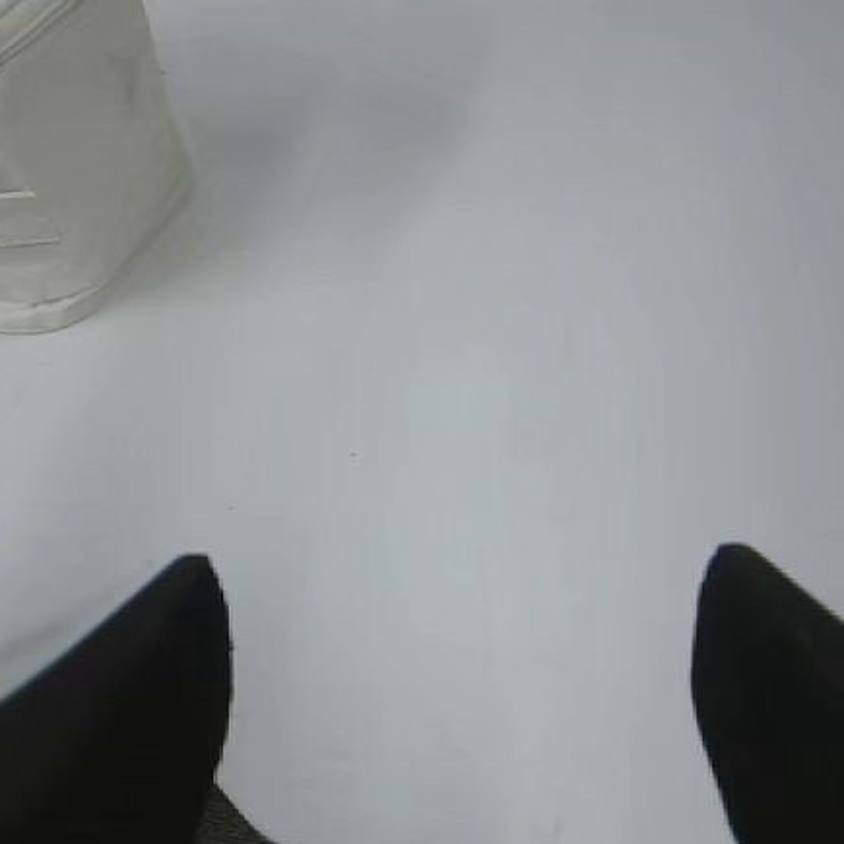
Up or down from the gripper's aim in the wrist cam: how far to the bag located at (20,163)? Shift 0.022 m up to line up.
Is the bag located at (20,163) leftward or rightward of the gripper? Pretty sure it's left.
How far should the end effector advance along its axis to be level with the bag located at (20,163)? Looks like 0.230 m.
